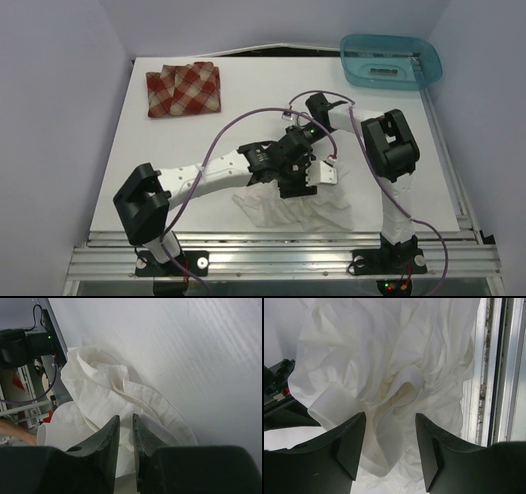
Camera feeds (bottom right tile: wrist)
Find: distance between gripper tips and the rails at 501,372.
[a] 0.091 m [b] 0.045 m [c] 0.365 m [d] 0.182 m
[d] 0.182 m
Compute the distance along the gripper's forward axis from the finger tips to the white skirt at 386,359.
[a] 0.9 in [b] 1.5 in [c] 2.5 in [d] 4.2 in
[b] 1.5 in
